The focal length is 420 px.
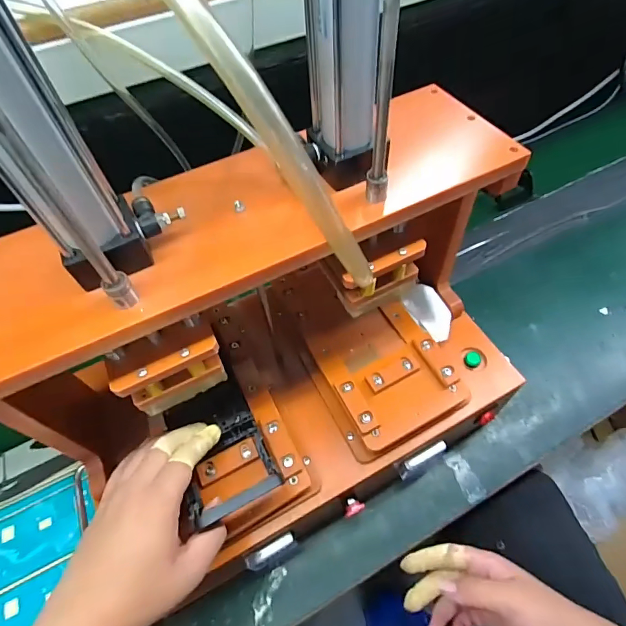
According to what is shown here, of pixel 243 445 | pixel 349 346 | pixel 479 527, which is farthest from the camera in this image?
pixel 479 527

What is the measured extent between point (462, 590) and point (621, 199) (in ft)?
2.425

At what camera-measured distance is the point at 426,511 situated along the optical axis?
51.4 cm

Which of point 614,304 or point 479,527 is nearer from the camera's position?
point 479,527

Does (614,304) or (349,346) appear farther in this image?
(614,304)

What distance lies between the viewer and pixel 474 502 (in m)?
0.515

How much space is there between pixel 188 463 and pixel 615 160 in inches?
38.22

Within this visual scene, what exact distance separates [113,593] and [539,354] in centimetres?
57.2

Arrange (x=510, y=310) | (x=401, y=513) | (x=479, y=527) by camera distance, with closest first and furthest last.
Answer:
(x=401, y=513) < (x=479, y=527) < (x=510, y=310)

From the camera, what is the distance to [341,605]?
43.86 inches

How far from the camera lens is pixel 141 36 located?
283 millimetres

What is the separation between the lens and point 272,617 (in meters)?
0.466

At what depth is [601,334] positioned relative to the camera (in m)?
0.617

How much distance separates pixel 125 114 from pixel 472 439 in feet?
3.630

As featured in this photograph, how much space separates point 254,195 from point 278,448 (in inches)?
9.12

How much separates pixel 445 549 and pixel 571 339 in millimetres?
367

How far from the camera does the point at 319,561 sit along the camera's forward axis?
1.598 ft

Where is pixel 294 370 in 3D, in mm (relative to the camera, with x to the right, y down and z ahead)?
(-22, 67, 508)

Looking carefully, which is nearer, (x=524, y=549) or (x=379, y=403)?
(x=379, y=403)

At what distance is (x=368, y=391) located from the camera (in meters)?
0.422

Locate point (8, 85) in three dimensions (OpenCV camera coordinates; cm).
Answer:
(-12.6, -9.5, 16.7)

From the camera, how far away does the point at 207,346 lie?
0.295m

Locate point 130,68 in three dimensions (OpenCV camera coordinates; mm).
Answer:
(-137, -184, 302)
